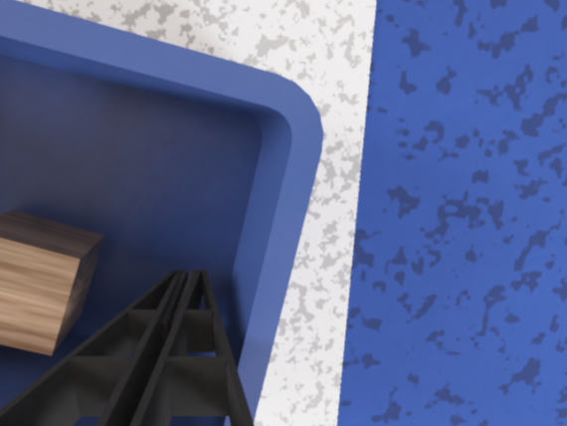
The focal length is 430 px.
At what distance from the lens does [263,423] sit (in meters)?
0.160

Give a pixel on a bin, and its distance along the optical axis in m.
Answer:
(131, 176), 0.133 m

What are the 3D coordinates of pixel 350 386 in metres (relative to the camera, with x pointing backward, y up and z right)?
(-0.165, -0.067, 0.026)

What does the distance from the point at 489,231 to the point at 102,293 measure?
14.1 cm

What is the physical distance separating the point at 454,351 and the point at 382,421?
0.040 metres

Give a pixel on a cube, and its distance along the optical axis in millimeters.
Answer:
(24, 280), 107 millimeters

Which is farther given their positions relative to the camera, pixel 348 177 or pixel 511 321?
pixel 511 321

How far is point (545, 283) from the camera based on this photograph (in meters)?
0.173

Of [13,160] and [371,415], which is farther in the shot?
[371,415]

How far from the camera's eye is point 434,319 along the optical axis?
0.546 ft

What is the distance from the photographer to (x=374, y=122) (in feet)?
0.488

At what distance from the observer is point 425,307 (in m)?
0.165

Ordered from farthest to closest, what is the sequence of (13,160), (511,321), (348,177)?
1. (511,321)
2. (348,177)
3. (13,160)

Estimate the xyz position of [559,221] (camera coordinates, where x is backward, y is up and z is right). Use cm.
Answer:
(-16.9, -0.3, 10.8)

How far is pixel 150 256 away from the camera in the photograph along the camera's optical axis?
139 millimetres

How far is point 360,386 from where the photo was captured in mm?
166

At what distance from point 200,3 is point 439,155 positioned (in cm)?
9.6

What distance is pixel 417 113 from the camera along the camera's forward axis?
0.151m

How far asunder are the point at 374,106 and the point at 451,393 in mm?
119
